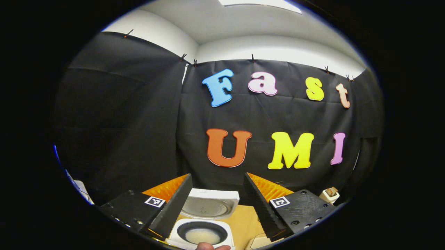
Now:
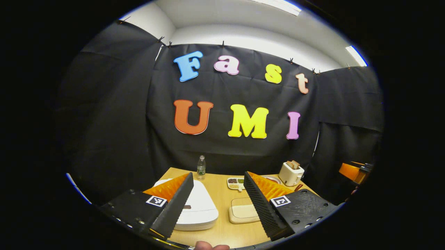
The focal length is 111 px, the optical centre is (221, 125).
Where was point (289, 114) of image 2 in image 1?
[335, 136]
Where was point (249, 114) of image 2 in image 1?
[292, 142]
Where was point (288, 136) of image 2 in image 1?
[332, 162]
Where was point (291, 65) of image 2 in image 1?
[328, 75]
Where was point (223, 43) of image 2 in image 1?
[252, 57]
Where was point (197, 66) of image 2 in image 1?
[229, 88]
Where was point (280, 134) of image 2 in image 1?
[323, 160]
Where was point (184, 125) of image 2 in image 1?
[218, 157]
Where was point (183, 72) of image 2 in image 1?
[214, 96]
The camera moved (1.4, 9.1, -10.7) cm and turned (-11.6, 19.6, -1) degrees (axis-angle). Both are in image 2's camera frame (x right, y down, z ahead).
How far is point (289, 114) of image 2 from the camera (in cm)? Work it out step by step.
Match in image 1: (335, 136)
Lens distortion: too large to triangulate
Depth by eye ~ 83.8 cm
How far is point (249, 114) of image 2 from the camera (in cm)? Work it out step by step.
Match in image 1: (292, 142)
Lens distortion: too large to triangulate
Depth by eye ~ 84.1 cm
